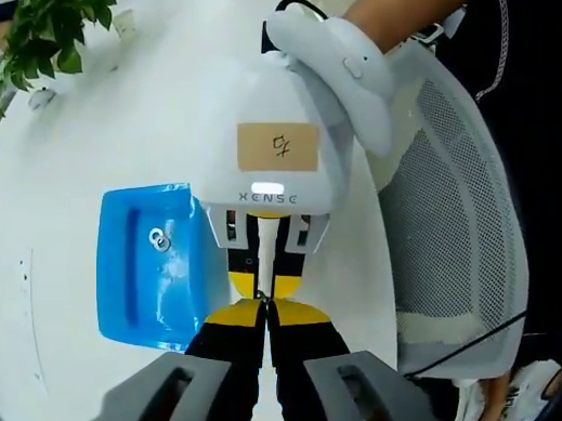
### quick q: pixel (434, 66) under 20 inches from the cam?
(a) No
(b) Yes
b

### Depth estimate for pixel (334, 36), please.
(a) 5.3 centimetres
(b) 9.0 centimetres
a

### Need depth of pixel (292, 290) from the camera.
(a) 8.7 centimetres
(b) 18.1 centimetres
b

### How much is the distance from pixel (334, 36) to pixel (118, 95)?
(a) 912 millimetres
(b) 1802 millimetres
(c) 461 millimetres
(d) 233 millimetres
c

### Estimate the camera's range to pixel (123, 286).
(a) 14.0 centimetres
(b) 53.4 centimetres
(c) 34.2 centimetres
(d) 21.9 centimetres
d

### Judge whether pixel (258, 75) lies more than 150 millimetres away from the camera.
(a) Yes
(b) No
b

